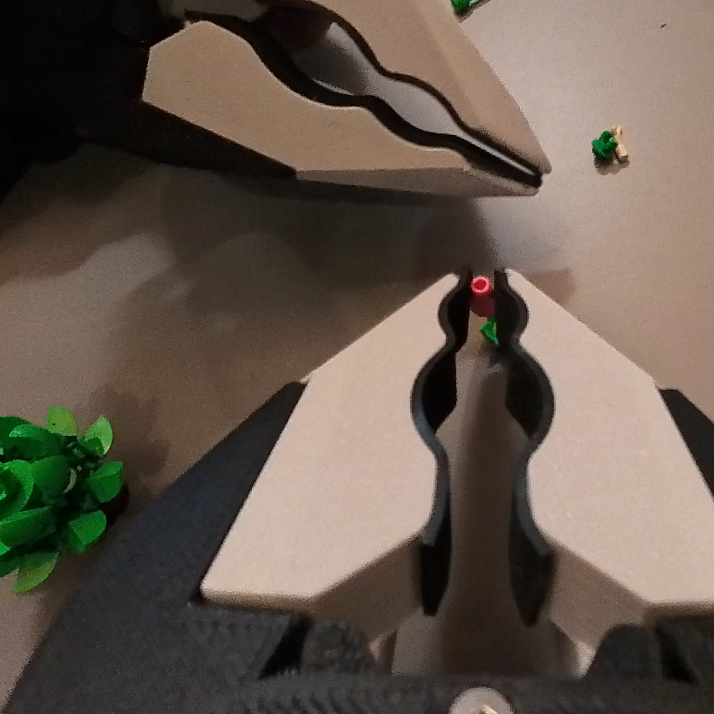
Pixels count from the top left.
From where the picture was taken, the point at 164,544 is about 8 centimeters away.
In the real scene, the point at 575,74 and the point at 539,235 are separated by 6 centimeters, point to point.
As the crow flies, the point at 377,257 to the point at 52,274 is 14 centimeters.
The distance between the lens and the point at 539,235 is 17 centimeters.
